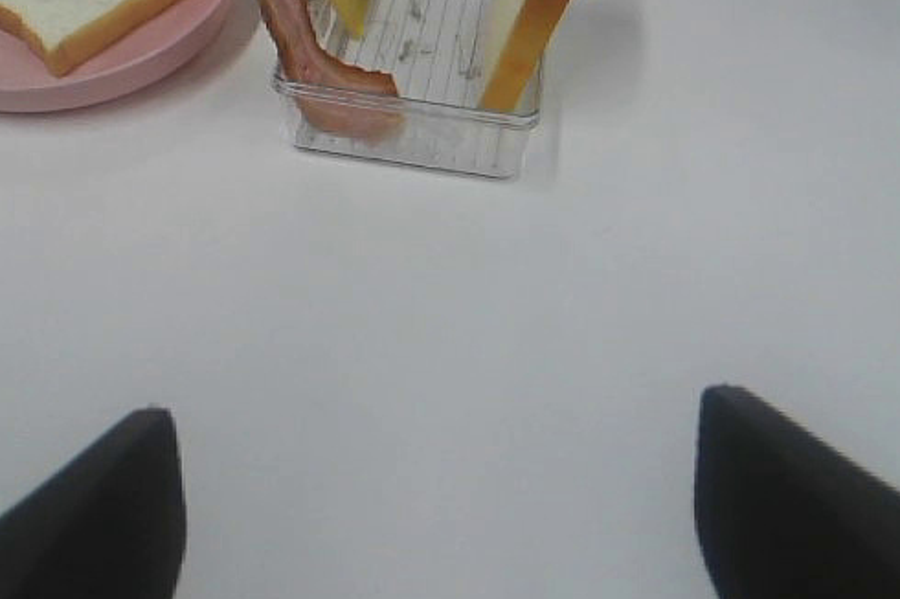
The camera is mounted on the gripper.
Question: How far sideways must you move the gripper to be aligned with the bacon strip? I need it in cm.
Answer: 5 centimetres to the left

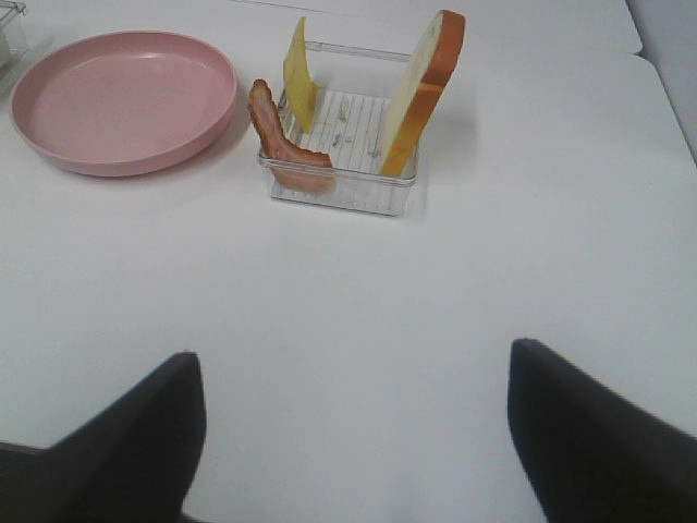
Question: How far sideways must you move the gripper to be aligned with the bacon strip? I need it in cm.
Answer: 5 centimetres to the left

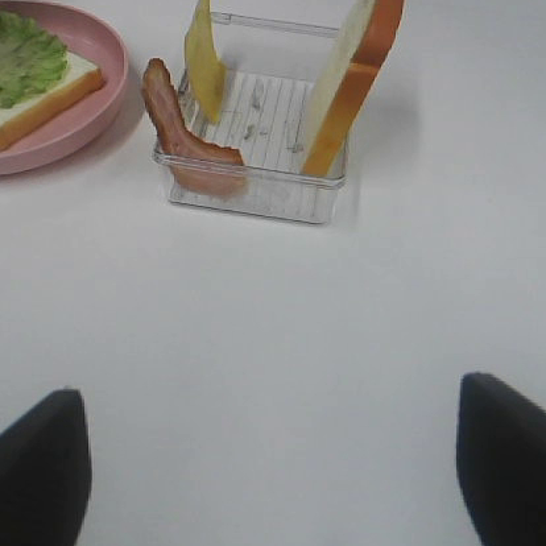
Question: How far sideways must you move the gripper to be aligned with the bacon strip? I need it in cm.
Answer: 5 centimetres to the left

